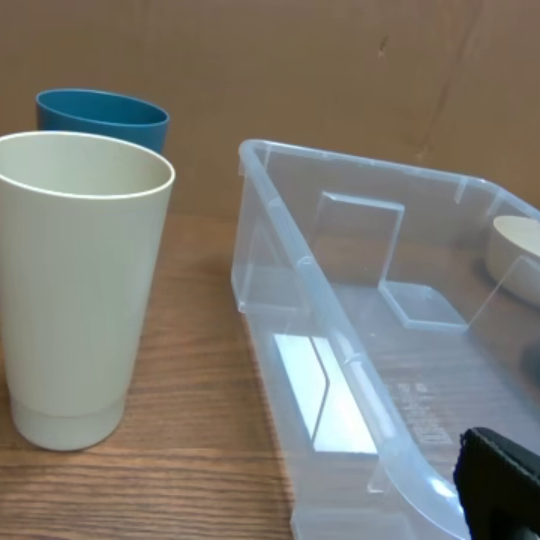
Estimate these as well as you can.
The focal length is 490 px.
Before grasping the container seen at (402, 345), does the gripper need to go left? nope
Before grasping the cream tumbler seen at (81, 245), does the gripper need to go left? yep
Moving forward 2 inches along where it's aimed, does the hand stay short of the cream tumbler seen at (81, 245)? yep
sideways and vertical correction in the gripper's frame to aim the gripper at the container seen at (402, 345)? right 16.5 centimeters, down 18.5 centimeters
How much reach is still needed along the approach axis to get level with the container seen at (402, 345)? 30.1 centimeters
